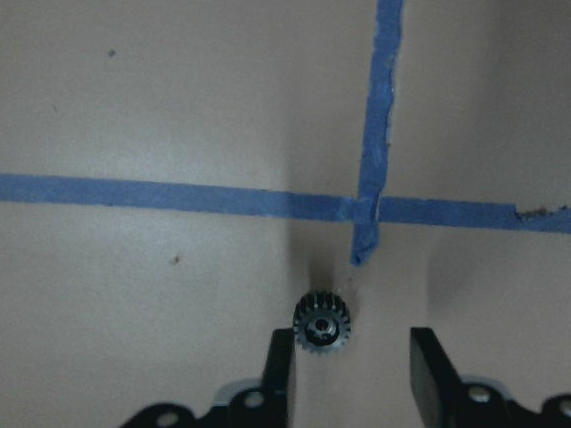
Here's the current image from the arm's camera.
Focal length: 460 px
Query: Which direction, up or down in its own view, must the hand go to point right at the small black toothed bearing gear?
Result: up
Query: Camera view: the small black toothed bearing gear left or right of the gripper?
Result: left
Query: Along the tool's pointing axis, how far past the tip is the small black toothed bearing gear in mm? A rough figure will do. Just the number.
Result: 11
